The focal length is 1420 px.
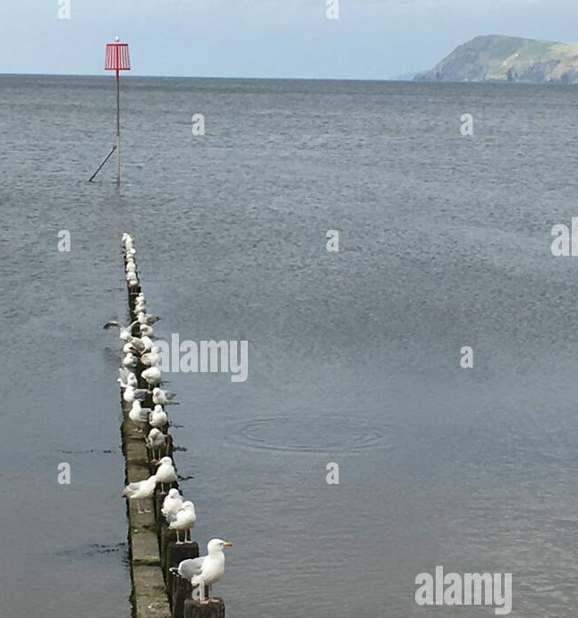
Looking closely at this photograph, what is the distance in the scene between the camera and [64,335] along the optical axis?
27.3 m

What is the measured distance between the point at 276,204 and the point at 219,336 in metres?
24.7

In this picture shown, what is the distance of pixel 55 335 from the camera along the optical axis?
27308 millimetres

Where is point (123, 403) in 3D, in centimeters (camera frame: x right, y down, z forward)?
(-216, 124, 1845)

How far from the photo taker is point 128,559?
606 inches

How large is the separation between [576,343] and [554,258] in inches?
455

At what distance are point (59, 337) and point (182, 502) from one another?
1547cm

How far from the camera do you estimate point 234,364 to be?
25.0m

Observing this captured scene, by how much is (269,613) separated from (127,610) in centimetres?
142

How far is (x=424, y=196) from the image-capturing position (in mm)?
56085

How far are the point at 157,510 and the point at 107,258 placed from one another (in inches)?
956

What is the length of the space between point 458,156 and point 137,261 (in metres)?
45.3

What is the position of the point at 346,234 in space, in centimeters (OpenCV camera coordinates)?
(173, -223, 4321)

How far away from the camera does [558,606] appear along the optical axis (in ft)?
46.7

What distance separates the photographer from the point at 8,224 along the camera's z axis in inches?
1732

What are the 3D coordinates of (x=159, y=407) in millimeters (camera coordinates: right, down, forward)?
(-1515, 1152, 16554)

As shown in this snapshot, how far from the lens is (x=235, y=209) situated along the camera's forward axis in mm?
49741

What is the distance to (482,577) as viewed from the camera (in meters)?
15.1
